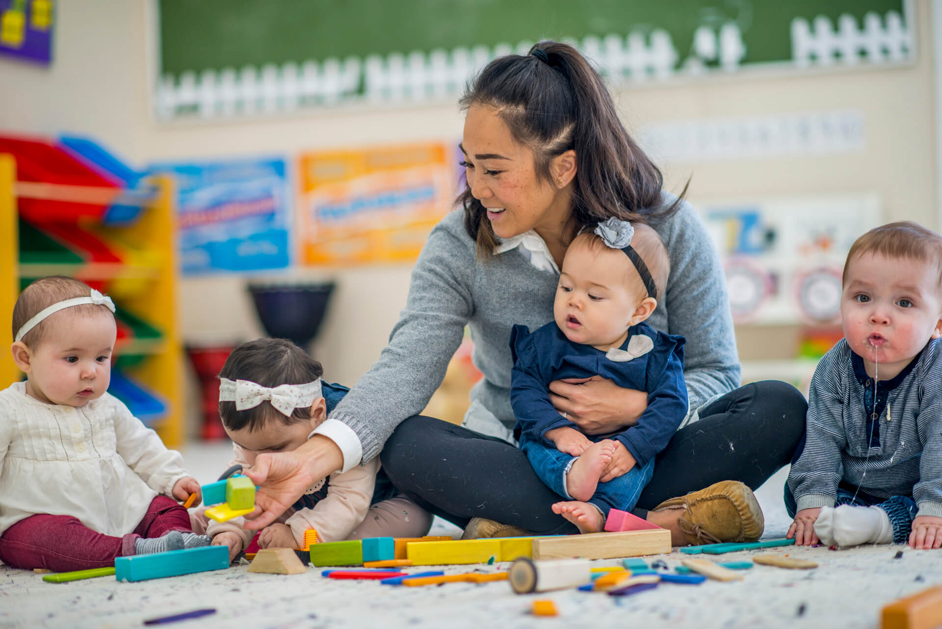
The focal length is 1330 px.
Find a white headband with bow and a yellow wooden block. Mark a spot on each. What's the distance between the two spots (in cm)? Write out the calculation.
White headband with bow: at (268, 394), depth: about 152.3 cm
Yellow wooden block: at (453, 552), depth: about 146.6 cm
Gap across the image: about 27.3 cm
Depth gap = 152.3 - 146.6 = 5.7 cm
Distance = sqrt(gap across the image^2 + depth gap^2) = sqrt(27.3^2 + 5.7^2) = 27.9 cm
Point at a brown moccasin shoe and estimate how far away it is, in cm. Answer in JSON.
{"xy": [719, 514], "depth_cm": 150.0}
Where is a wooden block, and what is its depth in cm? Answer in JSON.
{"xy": [603, 545], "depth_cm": 144.3}
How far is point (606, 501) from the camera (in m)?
1.517
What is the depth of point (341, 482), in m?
1.557
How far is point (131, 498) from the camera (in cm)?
164.0
